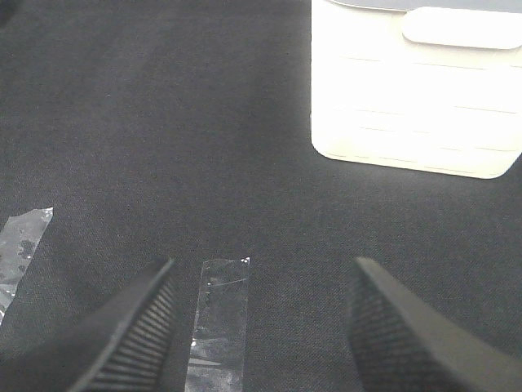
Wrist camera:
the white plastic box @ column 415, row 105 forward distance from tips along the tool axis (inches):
11
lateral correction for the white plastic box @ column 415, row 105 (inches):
right by 6
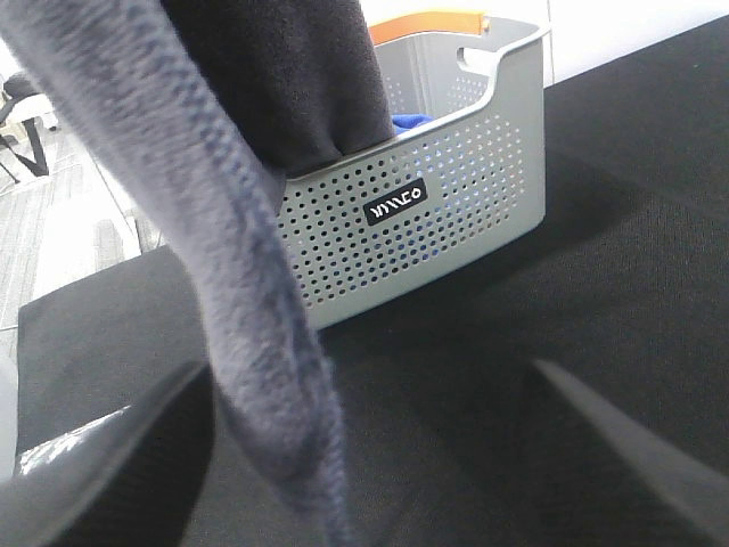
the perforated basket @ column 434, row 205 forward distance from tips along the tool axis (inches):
14
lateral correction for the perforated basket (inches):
right by 3
